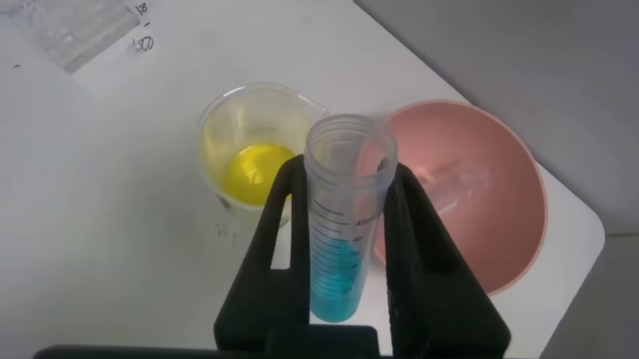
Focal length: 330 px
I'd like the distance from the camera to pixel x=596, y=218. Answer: About 33.6 centimeters.
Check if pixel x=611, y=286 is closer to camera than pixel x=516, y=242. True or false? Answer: False.
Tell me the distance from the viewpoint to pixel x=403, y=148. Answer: About 28.6 centimeters.
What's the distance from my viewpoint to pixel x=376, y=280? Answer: About 28.7 centimeters.
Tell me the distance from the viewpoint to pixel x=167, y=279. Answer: About 26.2 centimeters.
